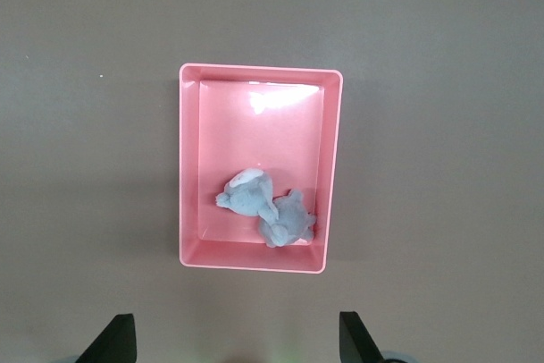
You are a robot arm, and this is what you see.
Prompt: tool tip to the plush toy, distance please
Measure in meters.
Response: 0.410m.

Prompt: In which lateral direction, left or right, does the pink bin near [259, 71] sit relative to the gripper?
Response: Right.

Prompt: remaining gripper advance to the pink bin? Measure in meters.
Response: 0.393m.

Prompt: In the wrist cam view, is the pink bin up or down from where the gripper points, and by how much? Measure in meters.
Response: 0.201m up.

